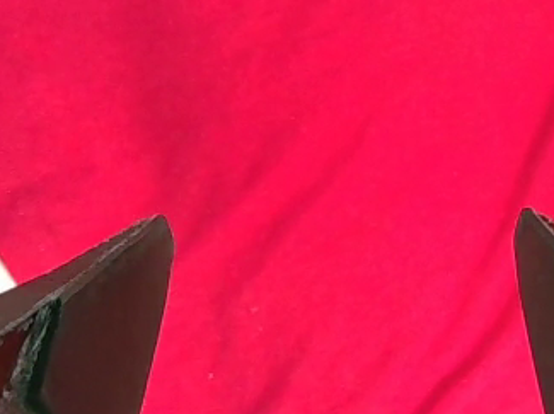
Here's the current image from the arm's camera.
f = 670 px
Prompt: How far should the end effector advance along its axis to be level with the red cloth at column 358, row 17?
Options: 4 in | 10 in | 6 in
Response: 6 in

